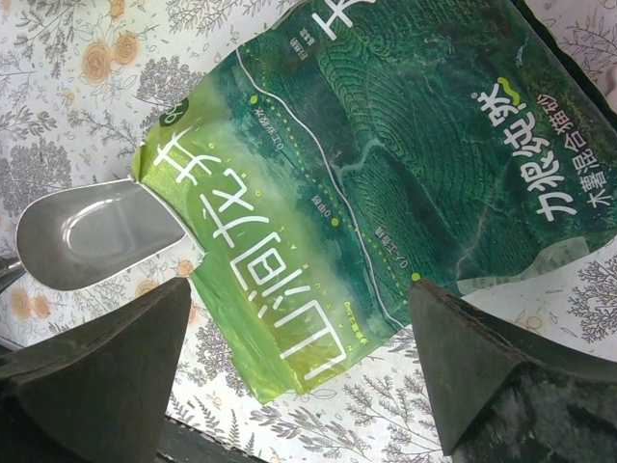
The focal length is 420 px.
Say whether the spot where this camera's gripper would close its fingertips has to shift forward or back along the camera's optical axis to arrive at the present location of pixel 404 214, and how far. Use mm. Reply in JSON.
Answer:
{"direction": "forward", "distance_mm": 67}

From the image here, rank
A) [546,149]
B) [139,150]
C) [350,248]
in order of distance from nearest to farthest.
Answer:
1. [546,149]
2. [350,248]
3. [139,150]

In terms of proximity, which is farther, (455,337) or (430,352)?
(430,352)

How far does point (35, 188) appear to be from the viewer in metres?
0.46

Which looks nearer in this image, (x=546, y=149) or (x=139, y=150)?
(x=546, y=149)

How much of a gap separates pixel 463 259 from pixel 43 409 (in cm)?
18.3

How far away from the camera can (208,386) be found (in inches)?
15.11

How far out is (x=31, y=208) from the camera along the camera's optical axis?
12.60 inches

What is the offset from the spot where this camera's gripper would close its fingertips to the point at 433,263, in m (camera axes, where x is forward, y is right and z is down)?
(0.060, 0.066, -0.004)

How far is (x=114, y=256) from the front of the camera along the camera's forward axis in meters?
0.35

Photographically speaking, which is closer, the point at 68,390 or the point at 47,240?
the point at 68,390

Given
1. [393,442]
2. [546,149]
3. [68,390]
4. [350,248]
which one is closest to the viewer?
[68,390]

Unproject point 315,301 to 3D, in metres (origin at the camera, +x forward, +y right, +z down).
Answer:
(0.253, 0.004, 0.042)

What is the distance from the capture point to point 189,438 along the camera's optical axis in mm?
400

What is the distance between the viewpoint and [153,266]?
0.40 m

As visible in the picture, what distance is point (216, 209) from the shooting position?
10.51 inches

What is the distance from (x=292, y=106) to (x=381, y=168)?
5.7 centimetres

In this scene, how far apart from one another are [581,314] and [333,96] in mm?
201

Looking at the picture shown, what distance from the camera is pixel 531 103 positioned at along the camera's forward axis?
0.611ft

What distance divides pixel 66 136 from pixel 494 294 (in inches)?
16.94

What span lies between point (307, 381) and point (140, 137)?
0.27 metres

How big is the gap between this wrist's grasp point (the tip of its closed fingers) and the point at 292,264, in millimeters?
107

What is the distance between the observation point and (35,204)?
0.32m

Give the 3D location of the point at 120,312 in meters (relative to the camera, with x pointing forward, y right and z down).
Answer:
(0.106, -0.048, 0.021)

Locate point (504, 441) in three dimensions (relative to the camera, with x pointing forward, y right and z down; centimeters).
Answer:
(8.0, 3.8, 4.0)

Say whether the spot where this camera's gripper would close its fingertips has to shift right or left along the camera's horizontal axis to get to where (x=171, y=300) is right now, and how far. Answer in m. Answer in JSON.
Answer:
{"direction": "left", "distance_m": 0.039}

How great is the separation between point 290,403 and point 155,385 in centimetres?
25.7
